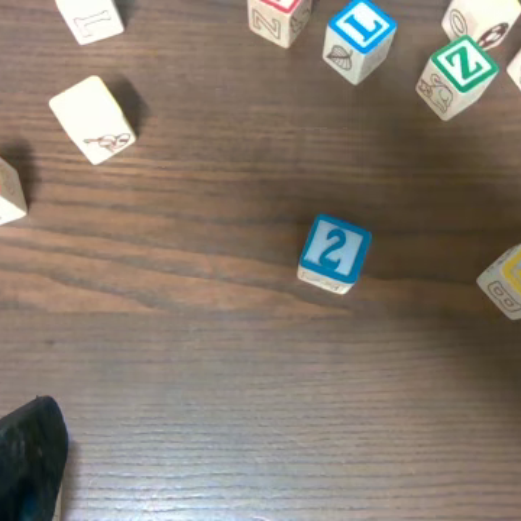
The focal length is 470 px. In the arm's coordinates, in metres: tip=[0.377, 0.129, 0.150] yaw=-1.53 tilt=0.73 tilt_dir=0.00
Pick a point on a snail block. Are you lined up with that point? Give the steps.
Snail block: pixel (462, 70)
Spot straight below the gripper: (281, 413)
Gap right in the picture ≈ 0.100 m
Gap up in the picture ≈ 0.185 m
Picture right, in the arm's axes = (cos(yaw), sin(yaw)) = (cos(-1.53), sin(-1.53)) = (0.041, -0.999)
Picture up, in the arm's axes = (-sin(yaw), cos(yaw)) = (0.999, 0.041)
Move = gap right × picture right + gap up × picture up = 0.100 × (0.041, -0.999) + 0.185 × (0.999, 0.041) = (0.189, -0.092) m
New position = tip + move = (0.377, 0.129) + (0.189, -0.092) = (0.566, 0.037) m
Length of the move = √(0.189² + (-0.092)²) = 0.210 m
Lined up (within 0.02 m)? 0.210 ≥ 0.02, so no
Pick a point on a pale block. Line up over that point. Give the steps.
Pale block: pixel (86, 107)
Spot straight below the gripper: (281, 413)
Gap right in the picture ≈ -0.107 m
Gap up in the picture ≈ 0.154 m
Picture right, in the arm's axes = (cos(yaw), sin(yaw)) = (cos(-1.53), sin(-1.53)) = (0.041, -0.999)
Picture up, in the arm's axes = (-sin(yaw), cos(yaw)) = (0.999, 0.041)
Move = gap right × picture right + gap up × picture up = -0.107 × (0.041, -0.999) + 0.154 × (0.999, 0.041) = (0.149, 0.113) m
New position = tip + move = (0.377, 0.129) + (0.149, 0.113) = (0.526, 0.242) m
Length of the move = √(0.149² + 0.113²) = 0.187 m
Already lined up (within 0.02 m)? 0.187 ≥ 0.02, so no
